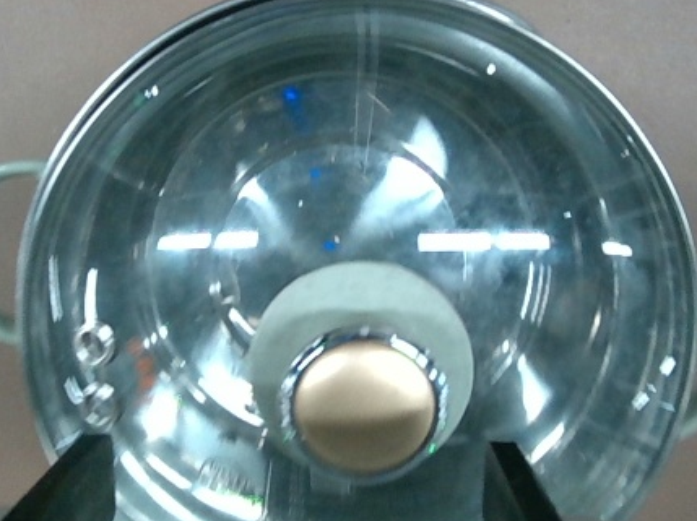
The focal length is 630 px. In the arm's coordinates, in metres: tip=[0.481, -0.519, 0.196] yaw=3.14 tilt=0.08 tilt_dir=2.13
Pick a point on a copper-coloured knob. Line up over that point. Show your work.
Copper-coloured knob: at (364, 400)
Going straight down, the gripper lands at: (301, 454)
Error right in the picture ≈ 0.018 m
Error up in the picture ≈ 0.015 m
Picture right, in the arm's axes = (cos(yaw), sin(yaw)) = (cos(3.14), sin(3.14)) = (-1.000, 0.002)
Picture up, in the arm's axes = (-sin(yaw), cos(yaw)) = (-0.002, -1.000)
Move = error right * picture right + error up * picture up = 0.018 * (-1.000, 0.002) + 0.015 * (-0.002, -1.000) = (-0.018, -0.015) m
Goal = tip + move = (0.481, -0.519) + (-0.018, -0.015) = (0.463, -0.534) m
Distance to move = sqrt((-0.018)^2 + (-0.015)^2) = 0.023 m
Lined up to begin with (within 0.02 m)? 0.023 >= 0.02, so no
